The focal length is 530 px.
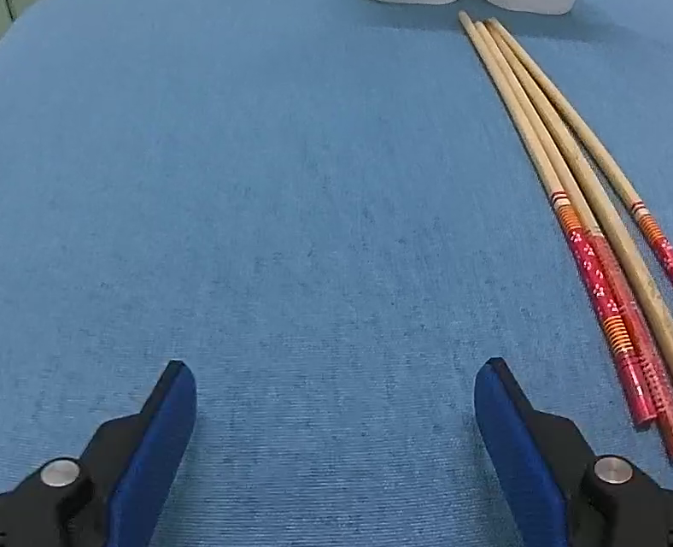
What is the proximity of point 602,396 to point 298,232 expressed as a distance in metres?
0.105

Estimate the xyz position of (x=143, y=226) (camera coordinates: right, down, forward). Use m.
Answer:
(-0.065, -0.015, 0.167)

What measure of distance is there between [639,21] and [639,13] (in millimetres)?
18

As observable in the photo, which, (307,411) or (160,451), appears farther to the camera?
(307,411)

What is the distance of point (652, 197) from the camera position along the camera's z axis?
179 mm

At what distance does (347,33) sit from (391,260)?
5.88 inches

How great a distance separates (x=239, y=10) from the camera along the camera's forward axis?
26.9cm

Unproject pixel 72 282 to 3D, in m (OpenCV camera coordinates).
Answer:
(-0.084, 0.004, 0.153)

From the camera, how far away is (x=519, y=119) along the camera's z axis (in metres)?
0.199

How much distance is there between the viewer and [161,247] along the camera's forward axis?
162 mm

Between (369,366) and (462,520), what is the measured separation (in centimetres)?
4.8

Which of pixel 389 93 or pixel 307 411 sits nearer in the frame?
pixel 307 411

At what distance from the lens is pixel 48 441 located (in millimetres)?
121

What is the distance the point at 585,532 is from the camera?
0.066 meters

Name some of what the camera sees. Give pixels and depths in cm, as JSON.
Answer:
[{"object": "chopsticks", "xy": [591, 205], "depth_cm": 17.3}]

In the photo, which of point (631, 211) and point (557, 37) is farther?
point (557, 37)

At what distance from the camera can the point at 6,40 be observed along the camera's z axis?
0.265 m

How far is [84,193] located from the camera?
177 millimetres
